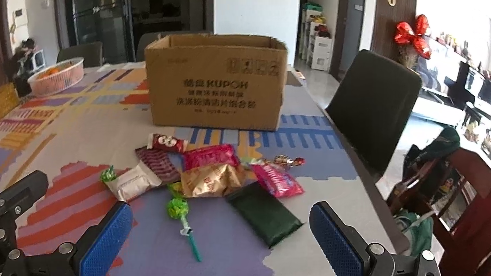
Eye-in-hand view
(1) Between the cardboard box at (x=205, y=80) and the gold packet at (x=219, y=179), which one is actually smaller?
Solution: The gold packet.
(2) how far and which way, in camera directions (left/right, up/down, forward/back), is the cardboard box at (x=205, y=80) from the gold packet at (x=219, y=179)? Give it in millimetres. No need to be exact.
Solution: Left: 23 mm, up: 141 mm, forward: 93 mm.
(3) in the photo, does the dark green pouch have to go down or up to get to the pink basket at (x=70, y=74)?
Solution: Up.
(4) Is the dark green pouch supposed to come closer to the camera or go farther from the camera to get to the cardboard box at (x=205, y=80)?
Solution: Farther.
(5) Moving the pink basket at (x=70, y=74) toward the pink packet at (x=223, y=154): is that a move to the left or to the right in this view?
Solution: Right.
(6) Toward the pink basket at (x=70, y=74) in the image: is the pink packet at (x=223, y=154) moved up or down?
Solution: Up.
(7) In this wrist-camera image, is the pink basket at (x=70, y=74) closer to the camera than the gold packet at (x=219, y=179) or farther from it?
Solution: Farther.
